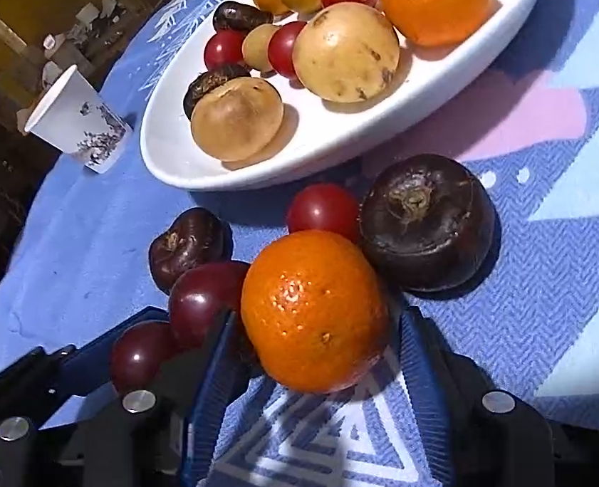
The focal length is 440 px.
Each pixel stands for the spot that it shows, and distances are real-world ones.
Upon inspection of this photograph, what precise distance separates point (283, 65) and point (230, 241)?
9.0 cm

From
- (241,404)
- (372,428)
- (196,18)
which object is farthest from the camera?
(196,18)

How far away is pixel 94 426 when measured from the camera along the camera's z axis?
0.072 m

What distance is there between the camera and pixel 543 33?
146 millimetres

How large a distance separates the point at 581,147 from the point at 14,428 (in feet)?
0.552

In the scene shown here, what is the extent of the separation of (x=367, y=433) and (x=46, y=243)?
35.3cm

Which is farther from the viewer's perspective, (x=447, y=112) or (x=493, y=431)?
(x=447, y=112)

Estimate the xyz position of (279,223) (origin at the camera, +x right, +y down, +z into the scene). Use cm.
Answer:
(-0.8, -0.8, 18.7)

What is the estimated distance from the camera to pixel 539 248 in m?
0.113

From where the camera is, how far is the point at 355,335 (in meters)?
0.108

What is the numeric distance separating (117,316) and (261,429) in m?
0.128

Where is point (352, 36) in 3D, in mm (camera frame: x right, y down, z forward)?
(20, -79, 154)

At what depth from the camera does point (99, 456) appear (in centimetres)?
6.5

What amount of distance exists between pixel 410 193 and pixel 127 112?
0.381m

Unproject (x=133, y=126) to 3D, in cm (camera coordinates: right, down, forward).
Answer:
(-15.7, -10.7, 38.1)

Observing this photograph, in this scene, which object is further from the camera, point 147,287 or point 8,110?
point 8,110

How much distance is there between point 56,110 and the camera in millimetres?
308

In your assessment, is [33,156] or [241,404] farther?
[33,156]

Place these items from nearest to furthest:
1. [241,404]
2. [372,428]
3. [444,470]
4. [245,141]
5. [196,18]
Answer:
[444,470] < [372,428] < [241,404] < [245,141] < [196,18]

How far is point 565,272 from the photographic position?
10.6 centimetres

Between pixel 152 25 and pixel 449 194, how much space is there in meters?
0.613

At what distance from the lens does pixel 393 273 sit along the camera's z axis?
0.123m

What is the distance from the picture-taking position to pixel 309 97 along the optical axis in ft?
0.676
